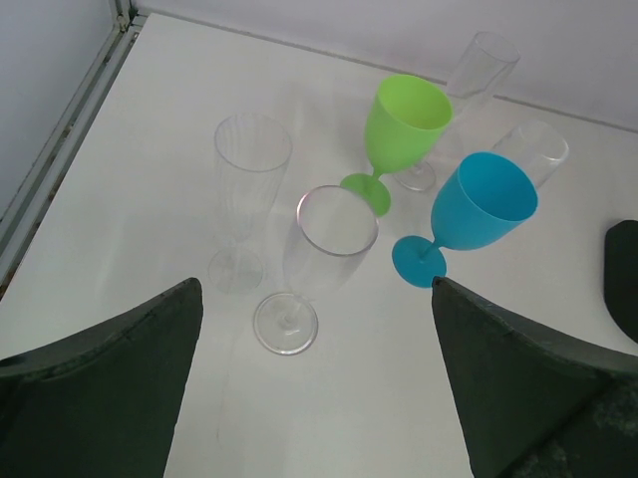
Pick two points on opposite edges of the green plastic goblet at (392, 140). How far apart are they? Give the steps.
Real size ~ 7.1 cm
Edges: (366, 122), (420, 159)
Apparent size = sqrt((420 - 366)**2 + (159 - 122)**2) = 65 px
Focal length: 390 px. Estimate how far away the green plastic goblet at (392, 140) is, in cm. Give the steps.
Distance = focal length * real size / apparent size = 390 * 7.1 / 65 = 42.6 cm
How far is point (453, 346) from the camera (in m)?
0.13
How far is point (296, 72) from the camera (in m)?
0.64
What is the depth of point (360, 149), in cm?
58.2
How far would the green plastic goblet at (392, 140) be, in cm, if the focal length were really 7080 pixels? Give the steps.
Distance = focal length * real size / apparent size = 7080 * 7.1 / 65 = 773.4 cm
